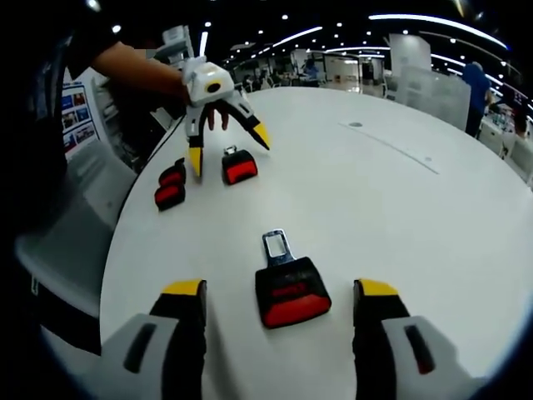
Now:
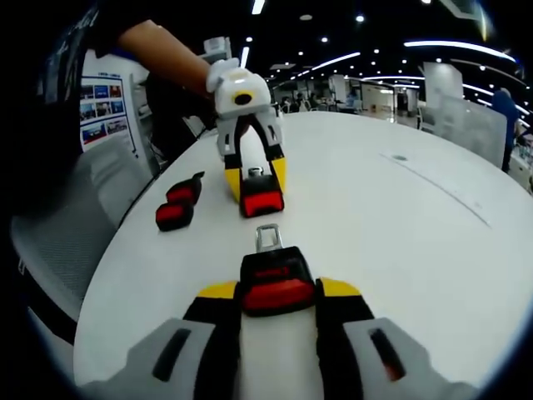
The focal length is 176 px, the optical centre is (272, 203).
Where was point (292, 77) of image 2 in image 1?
[253, 56]
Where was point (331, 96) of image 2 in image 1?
[293, 70]
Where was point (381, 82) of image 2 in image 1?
[344, 53]
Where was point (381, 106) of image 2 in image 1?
[346, 76]
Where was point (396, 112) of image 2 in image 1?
[362, 81]
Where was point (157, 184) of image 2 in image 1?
[142, 177]
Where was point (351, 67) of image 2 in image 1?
[314, 40]
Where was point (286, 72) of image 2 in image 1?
[247, 51]
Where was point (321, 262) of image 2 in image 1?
[292, 206]
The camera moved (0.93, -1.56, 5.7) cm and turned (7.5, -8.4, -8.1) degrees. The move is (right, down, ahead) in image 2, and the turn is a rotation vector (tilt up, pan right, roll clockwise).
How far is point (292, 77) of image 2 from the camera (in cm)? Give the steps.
In image 1: (253, 56)
Lens distortion: too large to triangulate
Estimated depth ≈ 503.6 cm
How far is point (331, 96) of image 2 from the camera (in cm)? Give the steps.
In image 1: (293, 70)
Lens distortion: too large to triangulate
Estimated depth ≈ 487.2 cm
